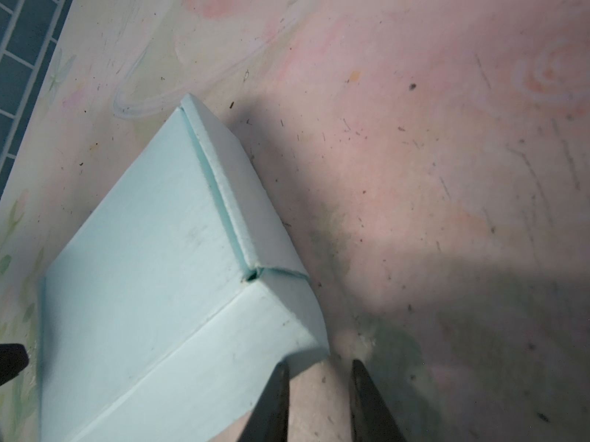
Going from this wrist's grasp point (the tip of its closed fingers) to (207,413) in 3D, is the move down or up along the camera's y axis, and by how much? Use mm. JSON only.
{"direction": "down", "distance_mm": 20}

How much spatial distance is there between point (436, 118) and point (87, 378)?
0.636ft

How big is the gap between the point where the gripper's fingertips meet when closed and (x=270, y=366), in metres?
0.016

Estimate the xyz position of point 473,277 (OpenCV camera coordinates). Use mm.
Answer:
(66, 20, 87)

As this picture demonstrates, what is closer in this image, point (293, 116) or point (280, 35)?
point (293, 116)

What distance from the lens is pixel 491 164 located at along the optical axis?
92 mm

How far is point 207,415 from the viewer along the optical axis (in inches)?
4.11

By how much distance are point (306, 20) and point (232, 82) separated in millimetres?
65

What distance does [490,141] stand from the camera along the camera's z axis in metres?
0.094

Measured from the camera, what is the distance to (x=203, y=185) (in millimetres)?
111

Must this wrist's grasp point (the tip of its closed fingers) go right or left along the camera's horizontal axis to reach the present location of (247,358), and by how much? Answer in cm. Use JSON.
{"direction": "left", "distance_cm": 2.4}

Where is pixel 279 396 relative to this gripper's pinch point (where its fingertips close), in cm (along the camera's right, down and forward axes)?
(-1.1, -0.4, -1.7)

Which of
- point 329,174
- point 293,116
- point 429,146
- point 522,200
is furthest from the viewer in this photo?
point 293,116

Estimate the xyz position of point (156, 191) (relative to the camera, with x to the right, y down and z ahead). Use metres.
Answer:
(-0.069, -0.013, 0.132)

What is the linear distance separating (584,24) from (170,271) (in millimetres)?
184

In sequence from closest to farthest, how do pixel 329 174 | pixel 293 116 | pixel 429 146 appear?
pixel 429 146
pixel 329 174
pixel 293 116

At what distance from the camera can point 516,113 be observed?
0.092 metres

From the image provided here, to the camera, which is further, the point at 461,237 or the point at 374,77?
the point at 374,77

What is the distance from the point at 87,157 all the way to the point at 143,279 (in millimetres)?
261

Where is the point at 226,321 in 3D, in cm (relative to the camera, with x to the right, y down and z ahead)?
(-2.3, 3.3, 8.8)

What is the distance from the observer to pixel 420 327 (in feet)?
0.301

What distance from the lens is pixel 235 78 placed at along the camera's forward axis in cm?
19.2

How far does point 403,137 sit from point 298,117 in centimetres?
6.4

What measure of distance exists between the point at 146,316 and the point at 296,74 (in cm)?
14.7

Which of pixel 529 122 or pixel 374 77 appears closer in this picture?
pixel 529 122

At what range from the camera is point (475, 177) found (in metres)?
0.094

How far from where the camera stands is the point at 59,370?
13.8 centimetres
